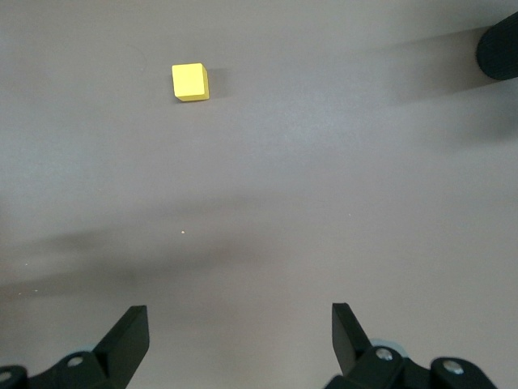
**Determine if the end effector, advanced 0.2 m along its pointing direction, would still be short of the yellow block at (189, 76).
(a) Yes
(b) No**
a

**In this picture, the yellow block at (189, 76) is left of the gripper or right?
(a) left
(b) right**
a

